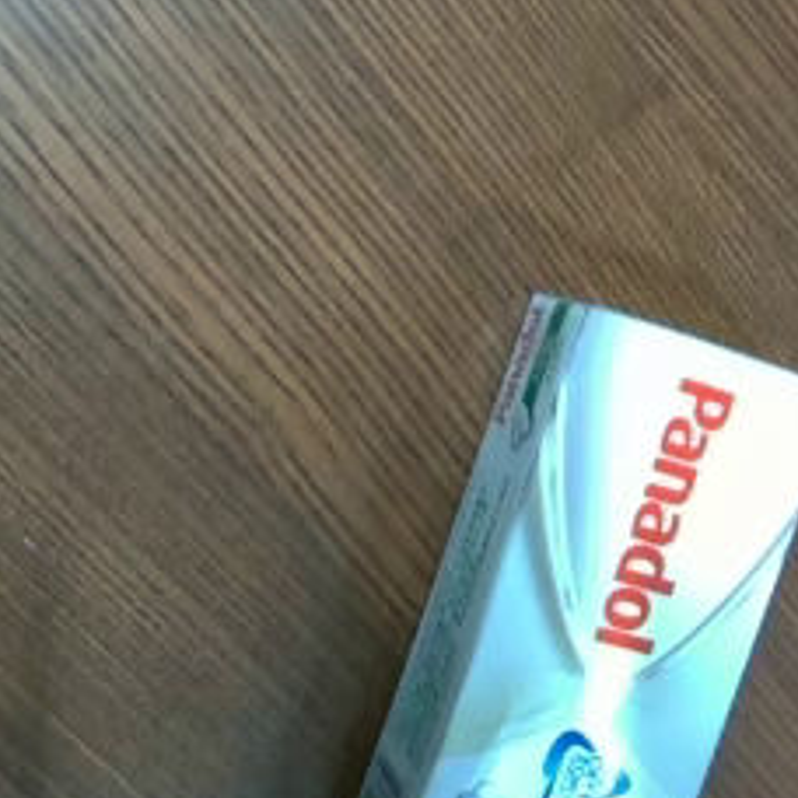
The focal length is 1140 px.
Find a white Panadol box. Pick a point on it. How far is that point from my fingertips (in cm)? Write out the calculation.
Where the fingertips would meet: pixel (325, 681), depth ≈ 9.5 cm
White Panadol box: pixel (656, 439), depth ≈ 19.0 cm
Ahead = object depth - fingertip depth = 19.0 - 9.5 = 9.5 cm
Right of the fingertips ≈ 5.4 cm
Down from the fingertips ≈ -0.7 cm
Distance = sqrt(ahead^2 + right^2 + down^2) = sqrt(9.5^2 + 5.4^2 + (-0.7)^2) = 10.9 cm
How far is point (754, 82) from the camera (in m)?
0.214
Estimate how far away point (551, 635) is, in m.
0.189
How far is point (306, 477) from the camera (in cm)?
20.4
